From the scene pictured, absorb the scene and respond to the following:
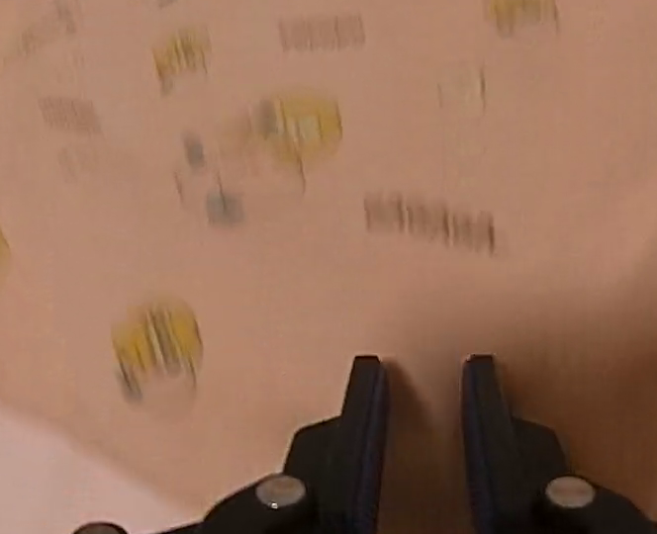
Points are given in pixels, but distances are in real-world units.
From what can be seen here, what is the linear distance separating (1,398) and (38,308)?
31mm

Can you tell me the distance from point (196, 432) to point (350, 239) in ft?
0.199

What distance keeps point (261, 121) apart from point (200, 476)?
0.101 m

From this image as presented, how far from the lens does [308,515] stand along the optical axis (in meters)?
0.079

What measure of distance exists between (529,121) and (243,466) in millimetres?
111

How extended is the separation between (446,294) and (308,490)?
65 mm

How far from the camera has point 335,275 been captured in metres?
0.146

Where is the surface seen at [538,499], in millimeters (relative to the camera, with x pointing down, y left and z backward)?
(33, -28, -76)

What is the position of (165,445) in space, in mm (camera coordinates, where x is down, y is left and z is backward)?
(44, 41, -143)

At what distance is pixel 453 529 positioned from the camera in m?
0.113

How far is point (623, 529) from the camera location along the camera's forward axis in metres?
0.066

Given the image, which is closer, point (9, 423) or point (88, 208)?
point (9, 423)

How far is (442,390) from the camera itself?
0.412 feet

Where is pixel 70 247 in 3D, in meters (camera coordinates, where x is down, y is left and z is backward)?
(-0.005, 0.083, -0.181)

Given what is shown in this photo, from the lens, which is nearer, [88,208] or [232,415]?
[232,415]

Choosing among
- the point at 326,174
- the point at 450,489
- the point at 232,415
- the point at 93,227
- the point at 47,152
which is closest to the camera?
the point at 450,489

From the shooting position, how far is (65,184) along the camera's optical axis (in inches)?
7.71

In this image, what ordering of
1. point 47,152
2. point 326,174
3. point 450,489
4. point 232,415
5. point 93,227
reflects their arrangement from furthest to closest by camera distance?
point 47,152, point 93,227, point 326,174, point 232,415, point 450,489

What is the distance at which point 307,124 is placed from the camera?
0.558 feet

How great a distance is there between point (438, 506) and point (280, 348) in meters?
0.052

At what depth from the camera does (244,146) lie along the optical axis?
6.86 inches

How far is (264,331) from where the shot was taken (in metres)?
0.145

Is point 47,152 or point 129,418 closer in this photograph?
point 129,418
